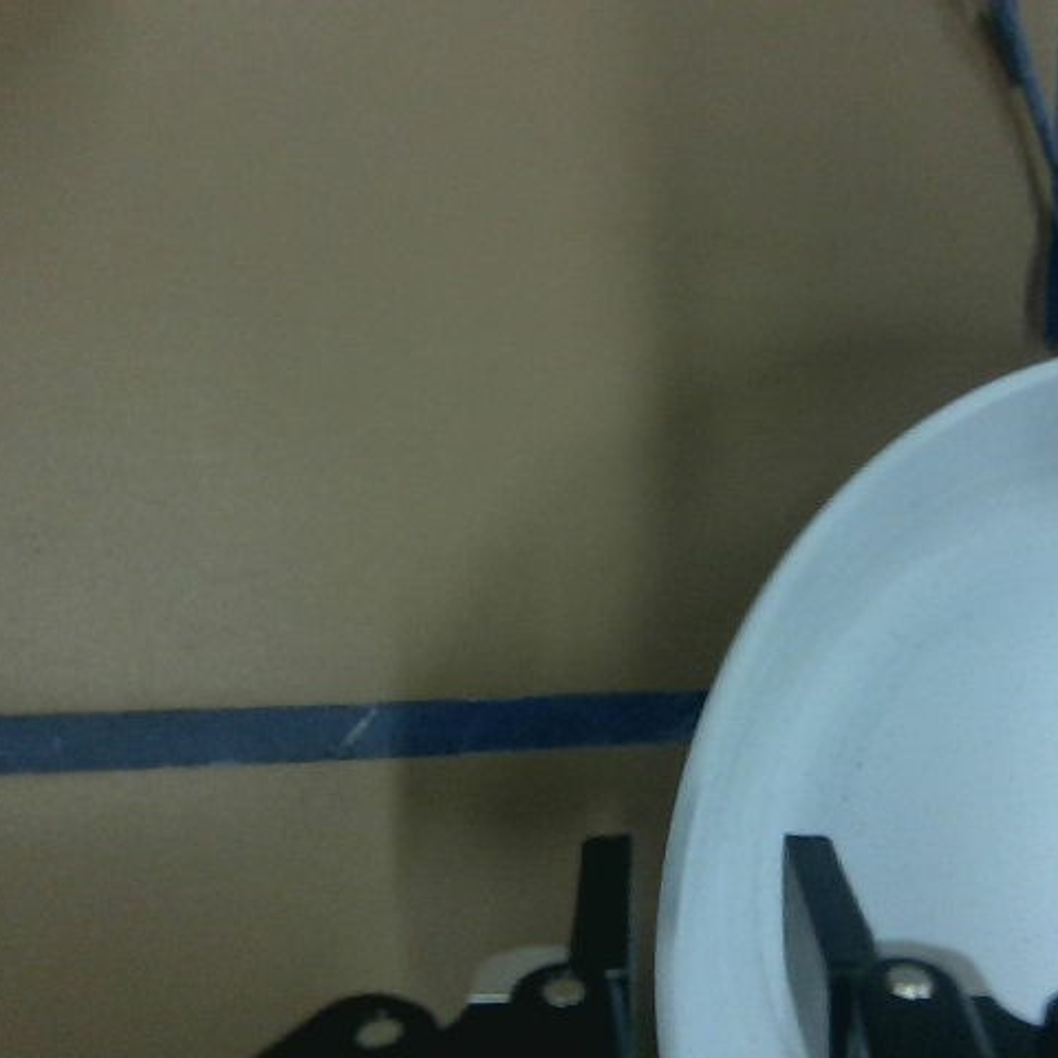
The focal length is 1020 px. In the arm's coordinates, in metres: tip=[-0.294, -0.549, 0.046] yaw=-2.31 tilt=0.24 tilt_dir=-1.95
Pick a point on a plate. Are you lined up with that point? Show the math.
Plate: at (1026, 673)
Spot straight below the gripper: (706, 898)
Offset right in the picture: about 0.078 m
Offset up in the picture: about 0.026 m
Picture right, in the arm's axes = (cos(yaw), sin(yaw)) = (cos(-2.31), sin(-2.31)) = (-0.674, -0.739)
Picture up, in the arm's axes = (-sin(yaw), cos(yaw)) = (0.739, -0.674)
Move = offset right * picture right + offset up * picture up = 0.078 * (-0.674, -0.739) + 0.026 * (0.739, -0.674) = (-0.033, -0.075) m
Target = tip + move = (-0.294, -0.549) + (-0.033, -0.075) = (-0.327, -0.624) m
Distance to move = sqrt((-0.033)^2 + (-0.075)^2) = 0.082 m
Lined up (within 0.02 m)? 0.082 >= 0.02, so no
